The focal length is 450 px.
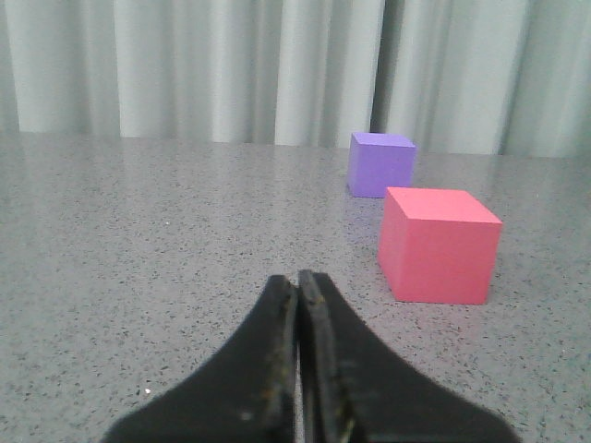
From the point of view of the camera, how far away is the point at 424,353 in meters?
0.255

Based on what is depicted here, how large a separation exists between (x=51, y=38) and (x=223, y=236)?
47.9cm

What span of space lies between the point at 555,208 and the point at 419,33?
1.039ft

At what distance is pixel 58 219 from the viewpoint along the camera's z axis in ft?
1.289

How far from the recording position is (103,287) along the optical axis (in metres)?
0.297

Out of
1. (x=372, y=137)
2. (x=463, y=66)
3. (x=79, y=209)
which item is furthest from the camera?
(x=463, y=66)

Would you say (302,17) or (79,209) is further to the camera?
(302,17)

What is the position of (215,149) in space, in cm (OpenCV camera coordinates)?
(-11.6, -7.5, 65.3)

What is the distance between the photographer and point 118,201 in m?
0.440

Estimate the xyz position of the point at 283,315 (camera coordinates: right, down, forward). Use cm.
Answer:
(-0.3, 2.4, 9.7)

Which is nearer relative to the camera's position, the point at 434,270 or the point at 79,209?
the point at 434,270

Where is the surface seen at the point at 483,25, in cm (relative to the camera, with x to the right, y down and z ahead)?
(27.5, -25.9, 67.2)

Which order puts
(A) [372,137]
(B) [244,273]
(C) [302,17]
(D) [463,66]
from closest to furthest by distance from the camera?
(B) [244,273] → (A) [372,137] → (C) [302,17] → (D) [463,66]

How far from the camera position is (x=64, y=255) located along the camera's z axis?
1.097 feet

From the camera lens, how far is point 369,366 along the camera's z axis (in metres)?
0.074

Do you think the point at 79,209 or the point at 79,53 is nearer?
the point at 79,209

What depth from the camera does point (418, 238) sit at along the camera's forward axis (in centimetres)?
28.7

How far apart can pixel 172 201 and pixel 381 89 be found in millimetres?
405

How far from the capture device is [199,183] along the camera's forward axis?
509 mm

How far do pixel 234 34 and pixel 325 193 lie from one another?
30.3cm

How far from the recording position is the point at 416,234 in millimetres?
286

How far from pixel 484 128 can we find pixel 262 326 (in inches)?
27.97

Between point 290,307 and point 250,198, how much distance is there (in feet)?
1.215
